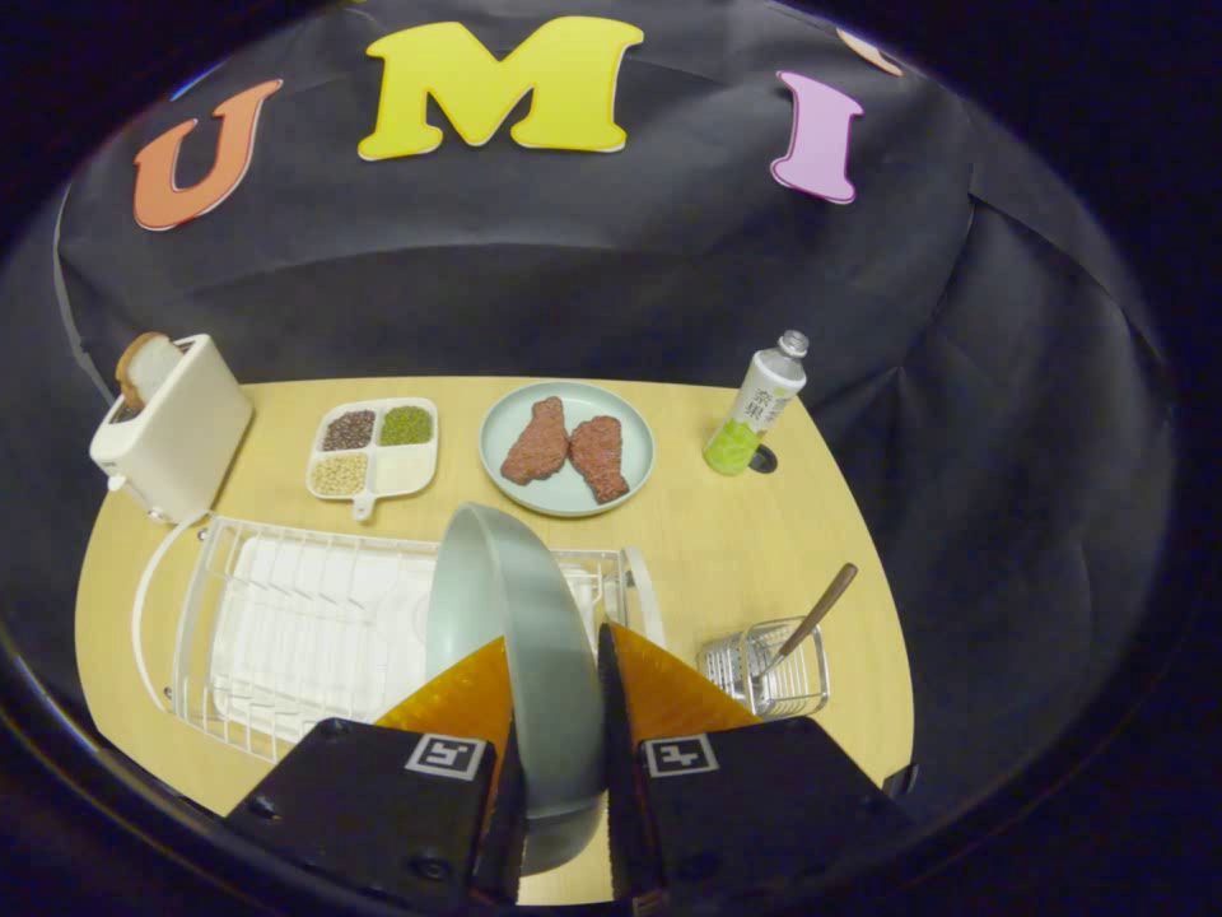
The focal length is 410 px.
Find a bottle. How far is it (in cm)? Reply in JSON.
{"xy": [772, 383], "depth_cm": 36.5}
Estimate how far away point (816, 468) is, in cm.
51.5
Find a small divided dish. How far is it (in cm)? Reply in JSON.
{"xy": [399, 466], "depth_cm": 44.7}
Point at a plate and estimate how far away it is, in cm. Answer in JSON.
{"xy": [563, 498], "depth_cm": 44.3}
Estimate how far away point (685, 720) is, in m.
0.078
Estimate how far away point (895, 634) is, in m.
0.349
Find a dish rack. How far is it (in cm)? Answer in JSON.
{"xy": [308, 600], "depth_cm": 31.5}
